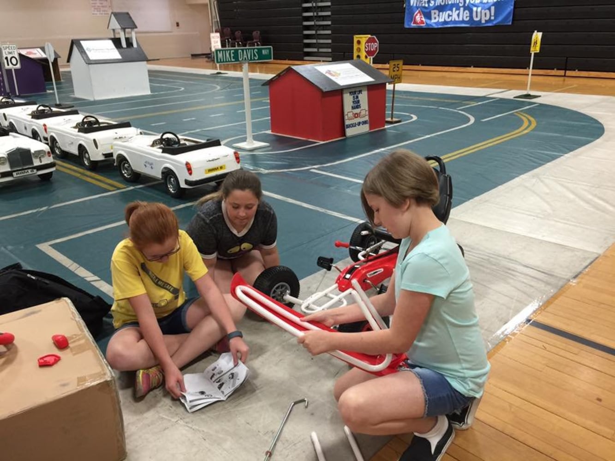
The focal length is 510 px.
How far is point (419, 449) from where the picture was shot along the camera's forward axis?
2129 mm

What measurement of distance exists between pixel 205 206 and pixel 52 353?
128 centimetres

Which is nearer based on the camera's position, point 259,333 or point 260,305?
point 260,305

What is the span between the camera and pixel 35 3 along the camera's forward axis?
73.9 ft

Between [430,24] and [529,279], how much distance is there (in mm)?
15023

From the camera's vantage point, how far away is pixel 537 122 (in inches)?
352

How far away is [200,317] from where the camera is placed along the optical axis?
2846 millimetres

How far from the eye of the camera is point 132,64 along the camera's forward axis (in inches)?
545

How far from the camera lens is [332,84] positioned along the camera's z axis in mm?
7863

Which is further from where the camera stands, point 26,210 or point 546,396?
point 26,210

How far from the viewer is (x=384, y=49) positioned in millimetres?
18219

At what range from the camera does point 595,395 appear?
8.31 ft

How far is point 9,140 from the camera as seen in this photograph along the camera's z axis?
6.27m

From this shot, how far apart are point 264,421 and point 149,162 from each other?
410 centimetres

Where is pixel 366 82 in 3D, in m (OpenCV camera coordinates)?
(0.96, -2.42, 8.29)

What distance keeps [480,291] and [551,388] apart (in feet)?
3.35

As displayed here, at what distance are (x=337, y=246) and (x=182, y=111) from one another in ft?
26.7

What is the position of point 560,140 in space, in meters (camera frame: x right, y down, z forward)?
(3.80, -1.35, 7.62)

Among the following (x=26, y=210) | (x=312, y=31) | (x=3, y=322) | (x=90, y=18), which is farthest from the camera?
(x=90, y=18)

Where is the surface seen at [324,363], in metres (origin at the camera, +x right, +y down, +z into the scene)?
(0.09, 0.75, 2.85)

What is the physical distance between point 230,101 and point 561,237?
9449 mm

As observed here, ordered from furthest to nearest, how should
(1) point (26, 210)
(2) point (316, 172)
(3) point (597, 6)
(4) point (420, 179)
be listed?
1. (3) point (597, 6)
2. (2) point (316, 172)
3. (1) point (26, 210)
4. (4) point (420, 179)

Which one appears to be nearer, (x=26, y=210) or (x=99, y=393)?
(x=99, y=393)
